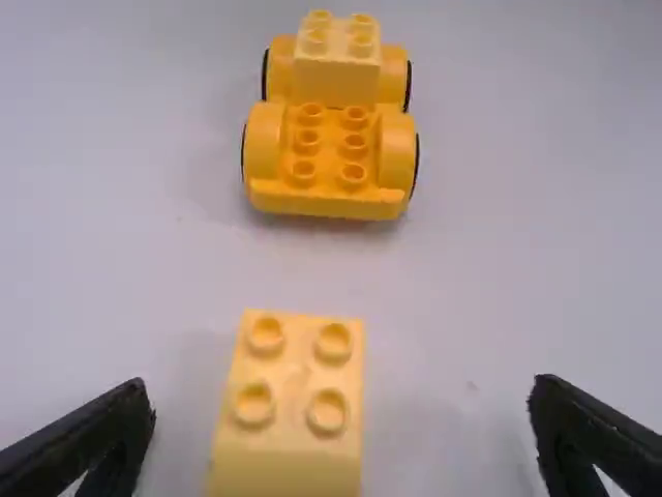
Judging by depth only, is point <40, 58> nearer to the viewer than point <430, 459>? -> no
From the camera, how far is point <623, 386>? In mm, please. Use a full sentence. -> The distance between the lens and point <623, 386> is 119 mm.
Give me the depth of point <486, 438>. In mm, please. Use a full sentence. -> In this image, the depth of point <486, 438> is roughly 108 mm.
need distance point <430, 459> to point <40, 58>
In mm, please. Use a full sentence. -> The estimated distance from point <40, 58> to point <430, 459> is 244 mm.
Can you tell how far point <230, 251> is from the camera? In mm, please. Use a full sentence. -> Along the camera's viewing axis, point <230, 251> is 138 mm out.
